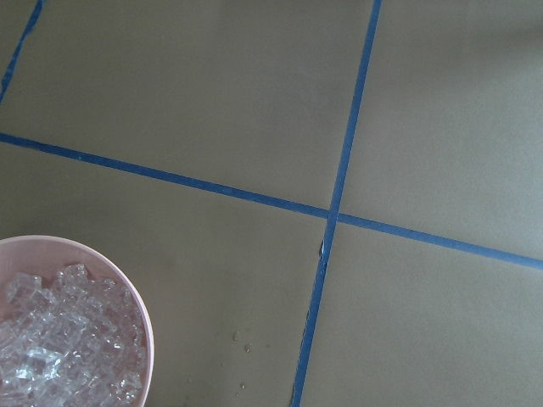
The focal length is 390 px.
The camera's distance to the surface at (464, 235) comes out to 17.3 inches.
Comparing how far the surface at (36, 365) and the surface at (92, 86) are from the camera, the nearer is the surface at (36, 365).
From where the picture was taken, the surface at (47, 310) is about 14.2 inches away.
The distance from the camera to the surface at (454, 69) is 19.1 inches.
